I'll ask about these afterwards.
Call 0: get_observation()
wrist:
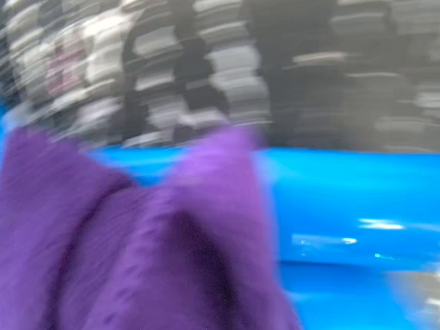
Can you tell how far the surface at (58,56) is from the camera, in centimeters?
About 13.9 cm.

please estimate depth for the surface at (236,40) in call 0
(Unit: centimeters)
About 13.5 cm.

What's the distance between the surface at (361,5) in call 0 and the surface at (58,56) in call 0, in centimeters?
About 15.5 cm.

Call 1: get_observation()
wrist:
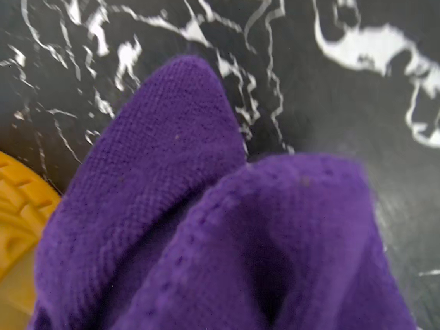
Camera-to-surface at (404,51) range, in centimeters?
About 11.2 cm.

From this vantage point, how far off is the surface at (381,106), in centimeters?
About 11.6 cm.

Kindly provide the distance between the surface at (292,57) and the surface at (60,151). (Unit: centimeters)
About 12.7 cm.

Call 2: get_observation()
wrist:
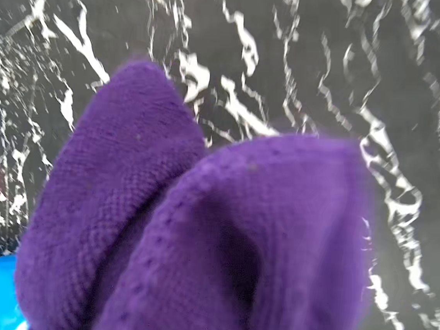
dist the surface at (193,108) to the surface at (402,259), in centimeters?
About 22.0 cm.

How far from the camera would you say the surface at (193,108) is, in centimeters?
About 24.2 cm.

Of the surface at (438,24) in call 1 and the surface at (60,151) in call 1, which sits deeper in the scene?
The surface at (60,151) in call 1.

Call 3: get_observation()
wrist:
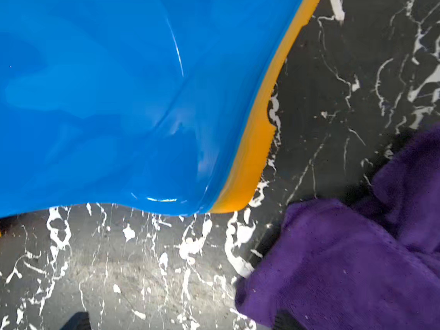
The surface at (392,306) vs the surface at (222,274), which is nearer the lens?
The surface at (392,306).

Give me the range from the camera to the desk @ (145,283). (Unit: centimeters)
About 22.7 cm.

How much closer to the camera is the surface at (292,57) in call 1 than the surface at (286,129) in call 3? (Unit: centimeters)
10.9 cm.

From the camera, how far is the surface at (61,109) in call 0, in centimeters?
About 14.2 cm.

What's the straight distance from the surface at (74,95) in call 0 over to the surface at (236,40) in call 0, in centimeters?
About 9.3 cm.

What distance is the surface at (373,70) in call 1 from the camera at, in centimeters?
About 11.4 cm.

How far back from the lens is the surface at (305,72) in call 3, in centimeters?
About 22.4 cm.

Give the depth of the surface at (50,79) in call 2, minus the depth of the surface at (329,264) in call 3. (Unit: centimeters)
4.9 cm.

